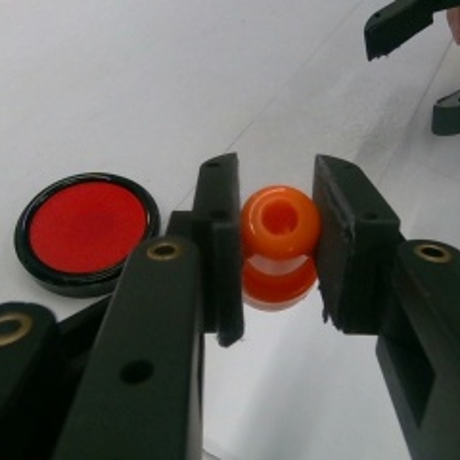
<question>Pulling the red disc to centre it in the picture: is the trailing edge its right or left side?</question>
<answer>left</answer>
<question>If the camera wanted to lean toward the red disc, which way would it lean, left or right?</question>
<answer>left</answer>
